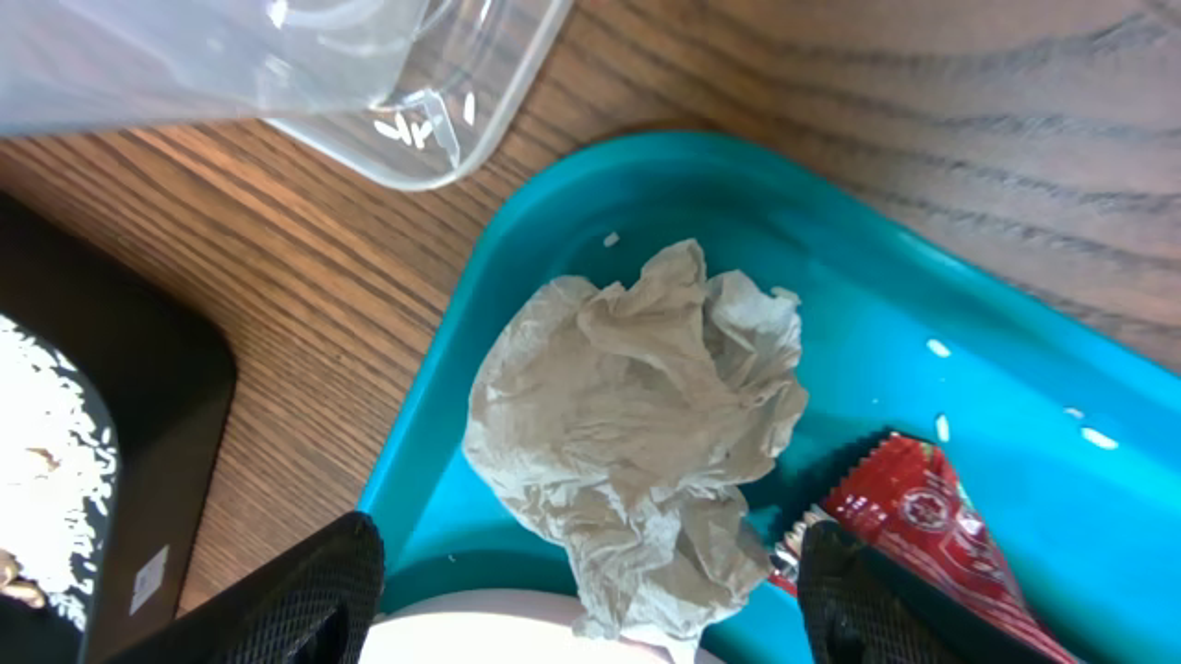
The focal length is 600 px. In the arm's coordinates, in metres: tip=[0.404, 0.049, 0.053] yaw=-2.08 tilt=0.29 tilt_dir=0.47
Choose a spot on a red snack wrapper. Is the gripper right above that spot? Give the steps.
Red snack wrapper: at (899, 504)
Going straight down, the gripper lands at: (598, 515)
Offset right in the image ≈ 0.058 m
Offset up in the image ≈ -0.011 m
Image right, in the arm's axes = (cos(yaw), sin(yaw)) = (cos(-2.08), sin(-2.08)) = (-0.487, -0.873)
Image up, in the arm's axes = (-sin(yaw), cos(yaw)) = (0.873, -0.487)
Move = offset right × image right + offset up × image up = 0.058 × (-0.487, -0.873) + (-0.011) × (0.873, -0.487) = (-0.038, -0.045) m
New position = tip + move = (0.404, 0.049) + (-0.038, -0.045) = (0.366, 0.004) m
Distance to move = √((-0.038)² + (-0.045)²) = 0.059 m
Lined up (within 0.02 m)? 0.059 ≥ 0.02, so no
